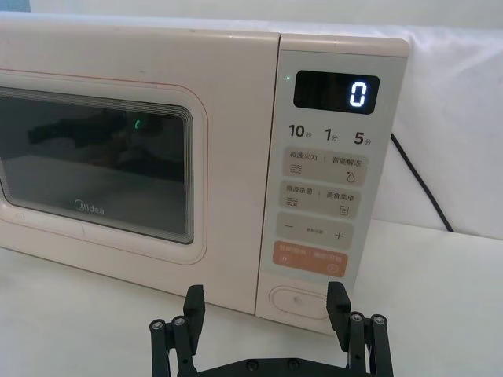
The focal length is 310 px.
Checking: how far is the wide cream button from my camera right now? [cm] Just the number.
27.1
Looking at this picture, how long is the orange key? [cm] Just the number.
5.9
